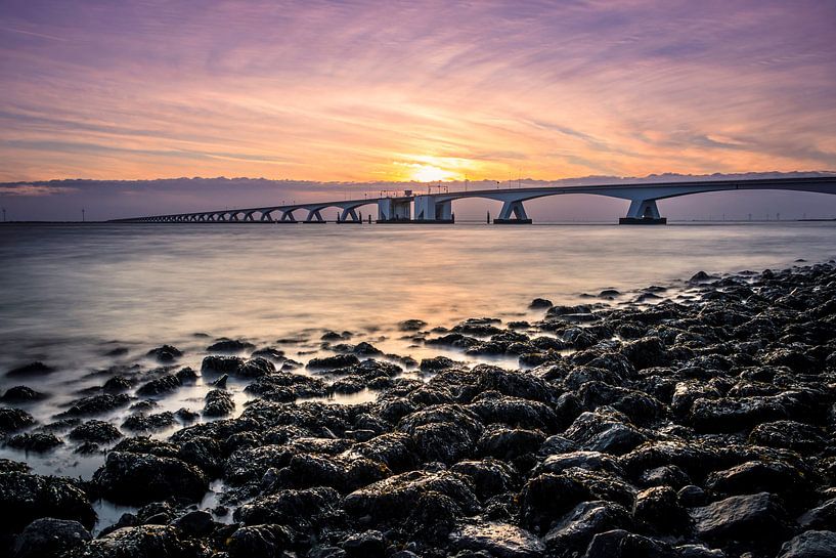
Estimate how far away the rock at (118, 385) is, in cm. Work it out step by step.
Edges: (102, 388), (131, 381)
Physical size: about 31.1 cm
Size in pixels = sqrt((131 - 102)^2 + (388 - 381)^2) = 30 px
Focal length: about 570 px
Distance from the camera = focal length * physical size / size in pixels = 570 * 31.1 / 30 = 590.9 cm
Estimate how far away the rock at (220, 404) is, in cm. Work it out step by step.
Edges: (202, 408), (234, 408)
Physical size: about 29.1 cm
Size in pixels = 234 - 202 = 32 px
Distance from the camera = focal length * physical size / size in pixels = 570 * 29.1 / 32 = 518.3 cm
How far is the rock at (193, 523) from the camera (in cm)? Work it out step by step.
Edges: (171, 525), (212, 517)
Physical size: about 22.1 cm
Size in pixels = sqrt((212 - 171)^2 + (525 - 517)^2) = 42 px
Distance from the camera = focal length * physical size / size in pixels = 570 * 22.1 / 42 = 299.9 cm
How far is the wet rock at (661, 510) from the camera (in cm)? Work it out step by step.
Edges: (632, 513), (688, 513)
Physical size: about 27.6 cm
Size in pixels = 688 - 632 = 56 px
Distance from the camera = focal length * physical size / size in pixels = 570 * 27.6 / 56 = 280.9 cm
